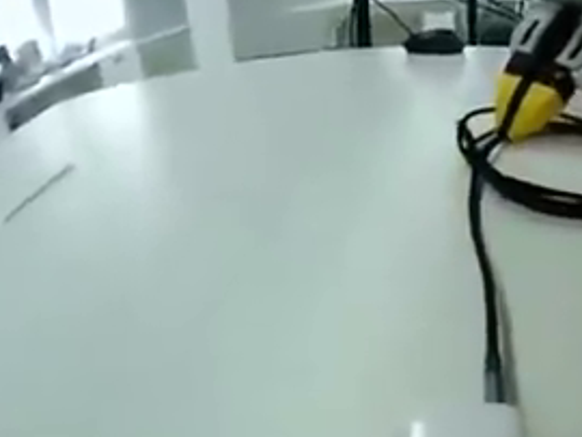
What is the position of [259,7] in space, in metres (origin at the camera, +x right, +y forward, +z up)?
(-0.498, 4.726, 2.322)

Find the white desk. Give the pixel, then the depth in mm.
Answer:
(179, 308), 228 mm

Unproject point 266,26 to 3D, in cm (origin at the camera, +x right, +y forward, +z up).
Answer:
(-40.1, 480.4, 211.3)

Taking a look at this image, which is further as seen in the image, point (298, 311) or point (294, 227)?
point (294, 227)

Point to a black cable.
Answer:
[490,287]

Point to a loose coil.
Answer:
[563, 168]

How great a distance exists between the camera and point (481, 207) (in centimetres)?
24.4

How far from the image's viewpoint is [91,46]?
4664 millimetres

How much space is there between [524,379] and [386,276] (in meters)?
0.085

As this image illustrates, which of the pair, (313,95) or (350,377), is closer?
(350,377)

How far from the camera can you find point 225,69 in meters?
0.826

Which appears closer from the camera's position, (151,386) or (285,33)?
(151,386)

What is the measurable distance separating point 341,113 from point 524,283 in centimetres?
29.6

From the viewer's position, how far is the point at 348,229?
0.835 feet

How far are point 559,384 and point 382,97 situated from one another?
382mm

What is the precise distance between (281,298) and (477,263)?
9.6 cm

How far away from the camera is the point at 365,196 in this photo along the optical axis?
0.928 feet

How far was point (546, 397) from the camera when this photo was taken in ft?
0.429

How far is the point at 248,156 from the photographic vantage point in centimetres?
39.0

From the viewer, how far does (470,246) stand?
0.216 meters
